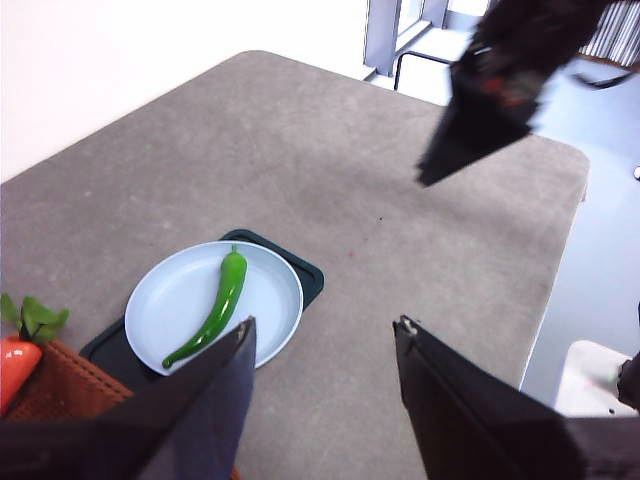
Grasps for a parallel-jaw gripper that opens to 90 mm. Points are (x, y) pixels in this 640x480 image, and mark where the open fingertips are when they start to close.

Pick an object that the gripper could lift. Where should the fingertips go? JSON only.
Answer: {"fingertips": [[199, 301], [254, 306]]}

